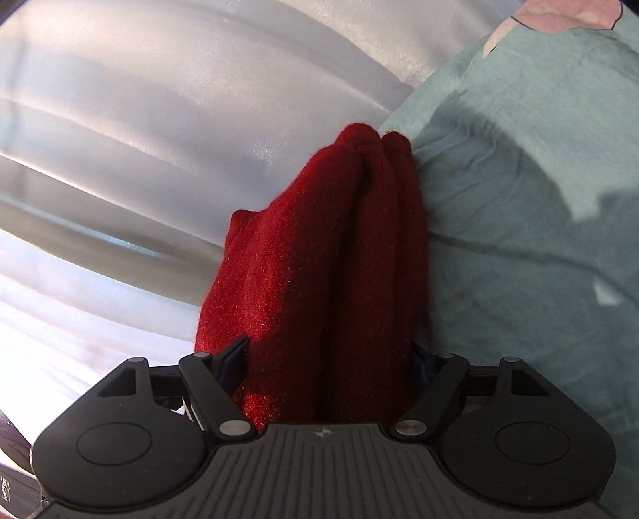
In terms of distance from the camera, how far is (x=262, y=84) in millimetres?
294

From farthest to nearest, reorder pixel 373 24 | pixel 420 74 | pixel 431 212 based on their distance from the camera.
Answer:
pixel 420 74 > pixel 373 24 > pixel 431 212

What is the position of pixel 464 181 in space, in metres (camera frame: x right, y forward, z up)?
(0.084, 0.161, 0.054)

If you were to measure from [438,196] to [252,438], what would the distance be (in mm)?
174

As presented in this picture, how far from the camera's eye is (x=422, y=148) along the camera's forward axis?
209mm

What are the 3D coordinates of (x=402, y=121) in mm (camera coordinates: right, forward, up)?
(75, 259, 146)

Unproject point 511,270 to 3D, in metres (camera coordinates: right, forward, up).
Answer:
(0.085, 0.118, 0.000)

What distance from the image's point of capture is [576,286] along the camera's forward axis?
85mm

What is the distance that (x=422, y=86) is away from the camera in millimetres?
251

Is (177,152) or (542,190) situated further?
(177,152)

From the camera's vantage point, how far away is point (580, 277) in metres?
0.08

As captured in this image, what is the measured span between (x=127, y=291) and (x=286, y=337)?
59.4cm

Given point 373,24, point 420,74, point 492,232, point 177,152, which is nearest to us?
point 492,232

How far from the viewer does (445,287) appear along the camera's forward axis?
0.503 feet

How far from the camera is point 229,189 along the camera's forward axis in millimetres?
408

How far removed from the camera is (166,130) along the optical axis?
32.2 cm

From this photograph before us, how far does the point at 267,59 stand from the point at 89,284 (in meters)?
0.57

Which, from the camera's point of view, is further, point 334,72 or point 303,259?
point 334,72

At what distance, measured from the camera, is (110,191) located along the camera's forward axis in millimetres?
373

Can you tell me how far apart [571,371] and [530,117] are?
0.12m

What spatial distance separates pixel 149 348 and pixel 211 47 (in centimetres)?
76.6

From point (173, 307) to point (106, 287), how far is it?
0.541 feet
